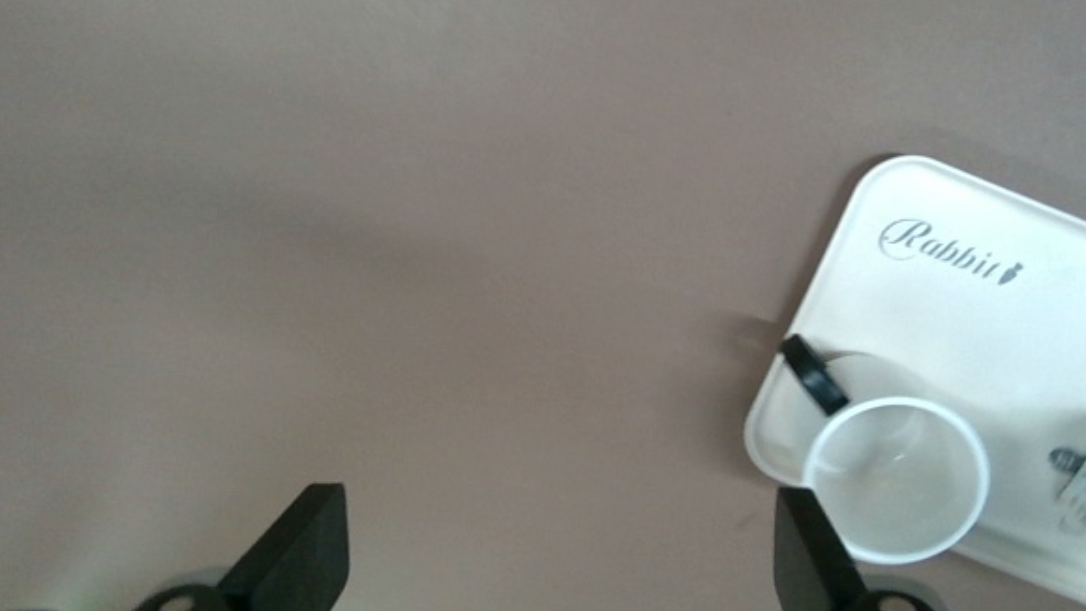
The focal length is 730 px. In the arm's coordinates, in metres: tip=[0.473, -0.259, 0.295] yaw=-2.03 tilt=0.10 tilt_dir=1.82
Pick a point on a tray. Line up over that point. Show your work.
Tray: pixel (1043, 323)
Spot straight below the gripper: (625, 277)
Offset right in the image ≈ 0.256 m
Offset up in the image ≈ -0.028 m
Image right, in the arm's axes = (cos(yaw), sin(yaw)) = (cos(-2.03), sin(-2.03)) = (-0.443, -0.896)
Image up, in the arm's axes = (-sin(yaw), cos(yaw)) = (0.896, -0.443)
Move = offset right * image right + offset up * image up = 0.256 * (-0.443, -0.896) + (-0.028) * (0.896, -0.443) = (-0.138, -0.217) m
Target = tip + move = (0.473, -0.259) + (-0.138, -0.217) = (0.335, -0.476) m
Length of the move = sqrt((-0.138)^2 + (-0.217)^2) = 0.257 m
Already lined up (within 0.02 m)? 0.257 >= 0.02, so no
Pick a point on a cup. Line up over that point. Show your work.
Cup: pixel (897, 476)
Spot straight below the gripper: (625, 277)
Offset right in the image ≈ 0.172 m
Offset up in the image ≈ -0.128 m
Image right, in the arm's axes = (cos(yaw), sin(yaw)) = (cos(-2.03), sin(-2.03)) = (-0.443, -0.896)
Image up, in the arm's axes = (-sin(yaw), cos(yaw)) = (0.896, -0.443)
Move = offset right * image right + offset up * image up = 0.172 * (-0.443, -0.896) + (-0.128) * (0.896, -0.443) = (-0.191, -0.097) m
Target = tip + move = (0.473, -0.259) + (-0.191, -0.097) = (0.282, -0.356) m
Length of the move = sqrt((-0.191)^2 + (-0.097)^2) = 0.214 m
Already lined up (within 0.02 m)? 0.214 >= 0.02, so no
